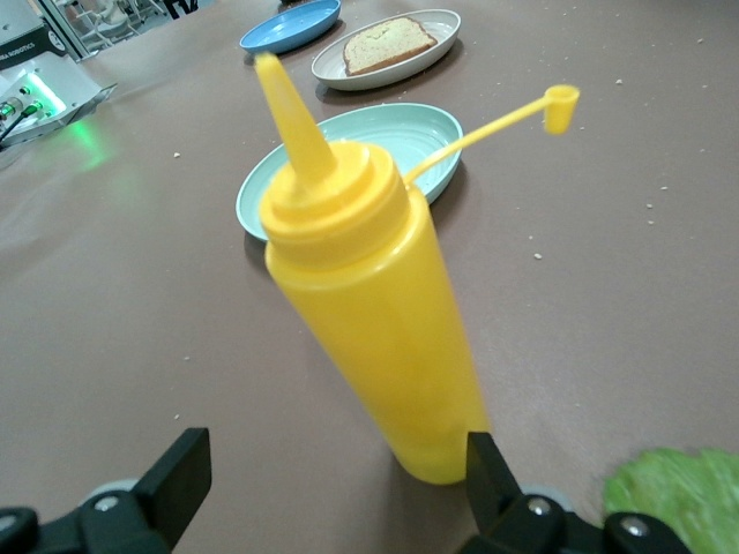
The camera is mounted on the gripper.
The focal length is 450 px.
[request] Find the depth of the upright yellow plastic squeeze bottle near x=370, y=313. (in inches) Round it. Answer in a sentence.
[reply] The range from the camera to the upright yellow plastic squeeze bottle near x=370, y=313 is 5 inches.
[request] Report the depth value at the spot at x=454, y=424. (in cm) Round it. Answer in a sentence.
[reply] The range from the camera to the spot at x=454, y=424 is 17 centimeters.
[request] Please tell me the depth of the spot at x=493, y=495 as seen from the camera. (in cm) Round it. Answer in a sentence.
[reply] The depth of the spot at x=493, y=495 is 12 centimeters.
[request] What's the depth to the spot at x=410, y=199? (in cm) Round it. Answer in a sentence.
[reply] From the lens, the spot at x=410, y=199 is about 12 centimeters away.
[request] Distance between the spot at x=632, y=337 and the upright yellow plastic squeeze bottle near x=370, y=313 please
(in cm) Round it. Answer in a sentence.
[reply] The estimated distance from the upright yellow plastic squeeze bottle near x=370, y=313 to the spot at x=632, y=337 is 17 centimeters.
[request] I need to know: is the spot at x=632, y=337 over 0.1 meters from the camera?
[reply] Yep.
